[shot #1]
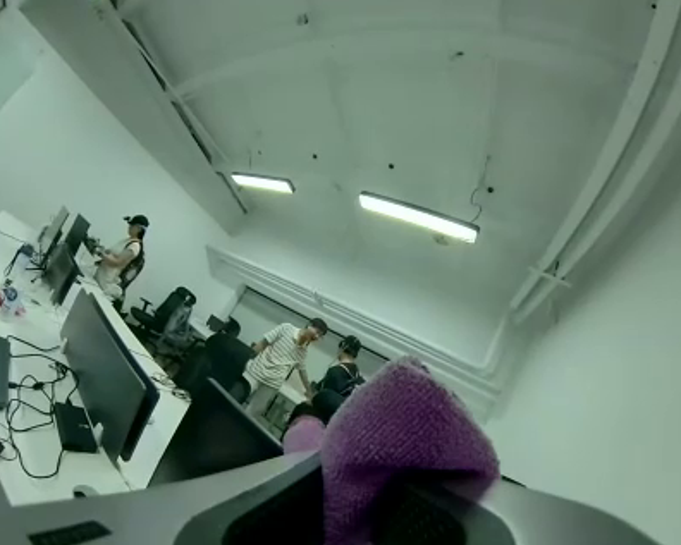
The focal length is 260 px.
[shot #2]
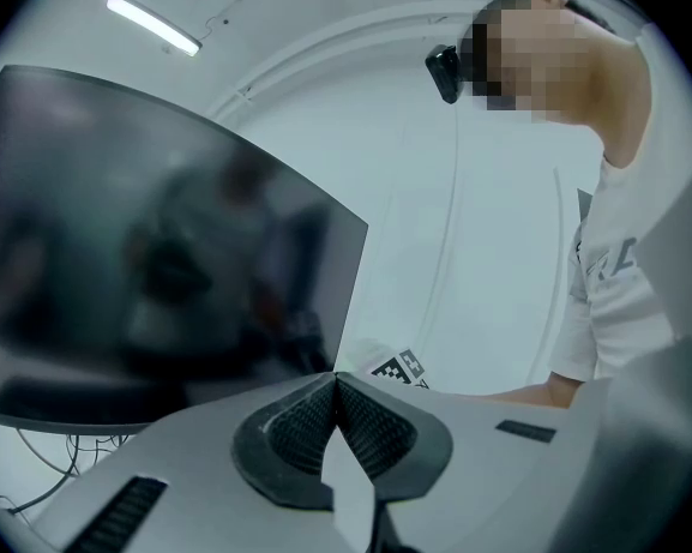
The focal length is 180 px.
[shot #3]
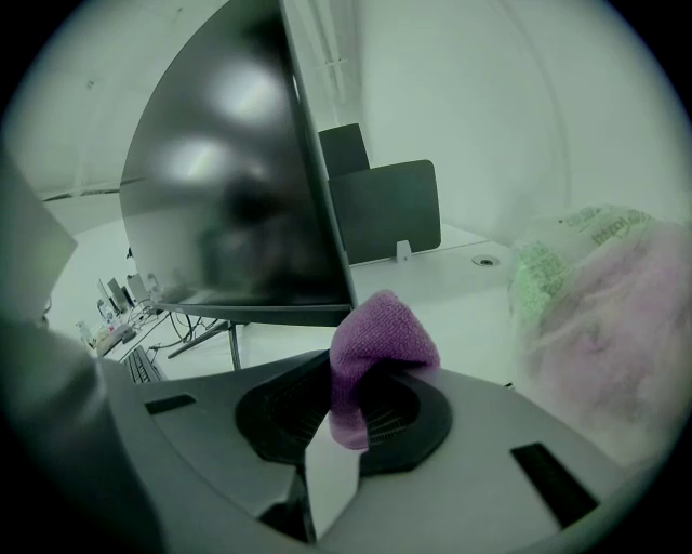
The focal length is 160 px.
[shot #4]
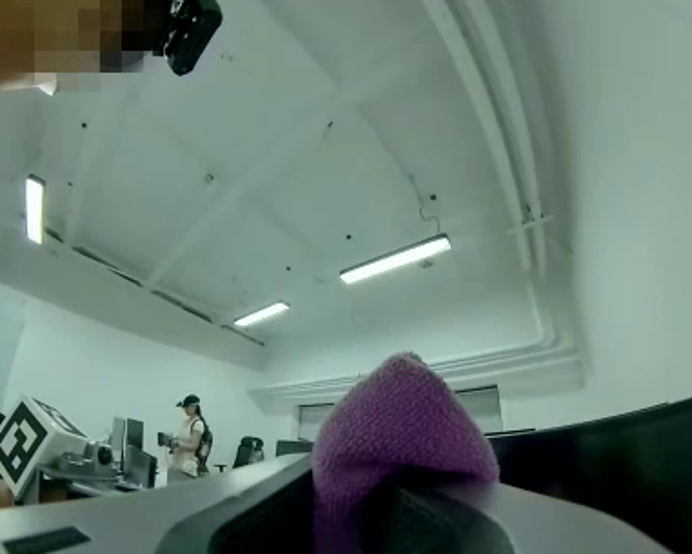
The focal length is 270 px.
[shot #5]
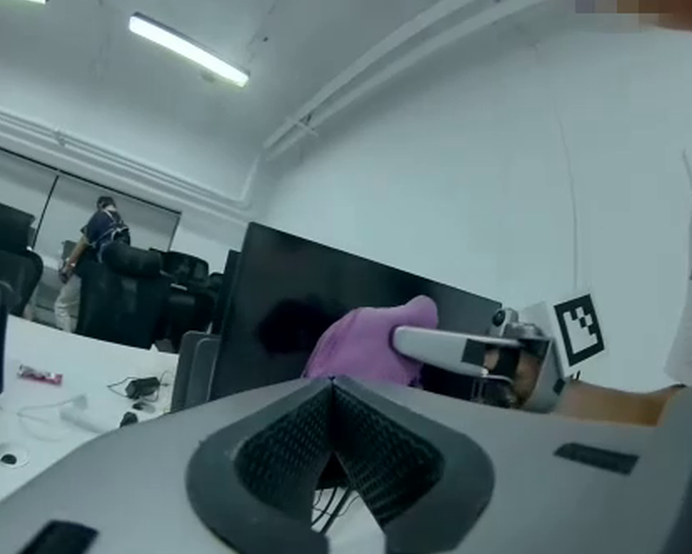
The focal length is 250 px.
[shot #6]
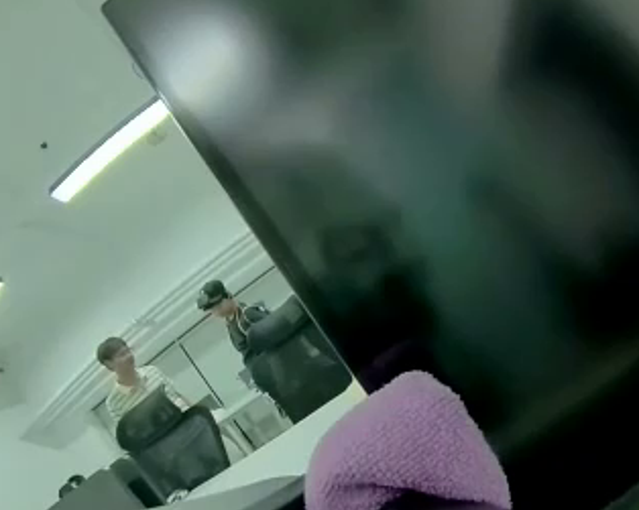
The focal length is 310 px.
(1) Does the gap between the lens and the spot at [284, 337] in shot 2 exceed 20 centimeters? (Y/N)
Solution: Y
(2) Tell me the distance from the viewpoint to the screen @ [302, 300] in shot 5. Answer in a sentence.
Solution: The range from the camera to the screen @ [302, 300] in shot 5 is 32 centimeters.
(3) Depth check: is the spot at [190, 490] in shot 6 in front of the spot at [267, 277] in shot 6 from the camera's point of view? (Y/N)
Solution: Y
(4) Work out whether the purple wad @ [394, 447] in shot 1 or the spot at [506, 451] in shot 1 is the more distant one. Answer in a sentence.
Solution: Checking the purple wad @ [394, 447] in shot 1 against the spot at [506, 451] in shot 1, the farther from the camera turns out to be the spot at [506, 451] in shot 1.
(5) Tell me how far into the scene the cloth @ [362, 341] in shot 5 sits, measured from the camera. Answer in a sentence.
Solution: The cloth @ [362, 341] in shot 5 is at a depth of 22 centimeters.
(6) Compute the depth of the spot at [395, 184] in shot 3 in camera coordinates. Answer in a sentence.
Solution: The estimated depth of the spot at [395, 184] in shot 3 from the camera is 39 centimeters.
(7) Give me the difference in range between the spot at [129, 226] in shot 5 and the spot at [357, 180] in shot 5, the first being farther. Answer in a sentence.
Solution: The distance from the camera to the spot at [129, 226] in shot 5 exceeds that to the spot at [357, 180] in shot 5 by 56 centimeters.
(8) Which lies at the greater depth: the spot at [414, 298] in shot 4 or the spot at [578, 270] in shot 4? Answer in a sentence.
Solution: In terms of distance to the camera, between the spot at [414, 298] in shot 4 and the spot at [578, 270] in shot 4 the larger belongs to the spot at [414, 298] in shot 4.
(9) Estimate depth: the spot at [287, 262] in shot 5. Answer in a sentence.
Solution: The camera is separated from the spot at [287, 262] in shot 5 by 31 centimeters.
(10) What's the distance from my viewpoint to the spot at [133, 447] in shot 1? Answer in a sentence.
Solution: Seen from the camera, the spot at [133, 447] in shot 1 lies at a depth of 47 centimeters.
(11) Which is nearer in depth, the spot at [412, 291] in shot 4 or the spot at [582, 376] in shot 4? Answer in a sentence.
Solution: Out of the spot at [412, 291] in shot 4 and the spot at [582, 376] in shot 4, closest to the camera is the spot at [582, 376] in shot 4.
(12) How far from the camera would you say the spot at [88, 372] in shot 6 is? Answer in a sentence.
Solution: The spot at [88, 372] in shot 6 has a depth from the camera of 298 centimeters.
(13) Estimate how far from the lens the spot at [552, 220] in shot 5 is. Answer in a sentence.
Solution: The photo places the spot at [552, 220] in shot 5 at a depth of 89 centimeters.
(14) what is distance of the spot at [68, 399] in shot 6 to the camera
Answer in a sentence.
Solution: The photo places the spot at [68, 399] in shot 6 at a depth of 302 centimeters.
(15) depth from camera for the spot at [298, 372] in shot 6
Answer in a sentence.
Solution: Measured from the camera, the spot at [298, 372] in shot 6 is 139 centimeters away.
